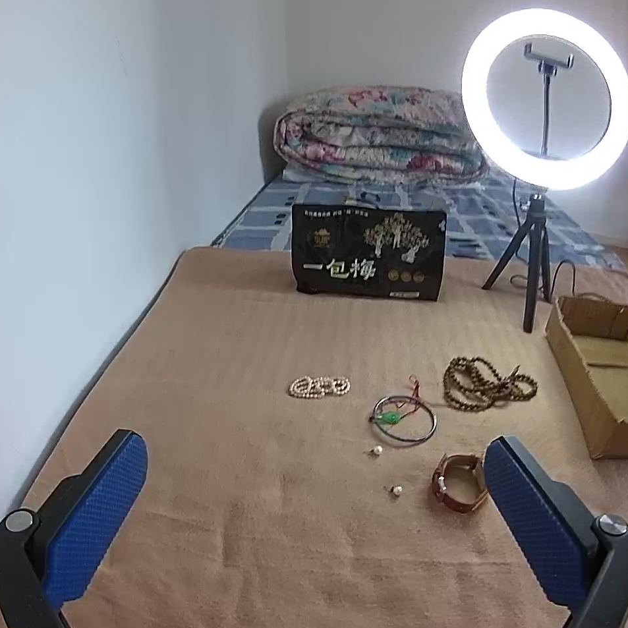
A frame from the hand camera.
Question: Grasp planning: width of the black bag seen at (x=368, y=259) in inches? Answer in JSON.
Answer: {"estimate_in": 5.5}

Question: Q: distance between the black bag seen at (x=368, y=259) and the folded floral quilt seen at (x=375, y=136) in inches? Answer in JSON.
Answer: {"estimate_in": 30.7}

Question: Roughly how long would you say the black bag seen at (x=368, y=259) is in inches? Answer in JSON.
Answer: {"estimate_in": 9.5}

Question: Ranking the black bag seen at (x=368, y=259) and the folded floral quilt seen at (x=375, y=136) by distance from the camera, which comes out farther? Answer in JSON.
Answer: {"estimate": "folded floral quilt"}

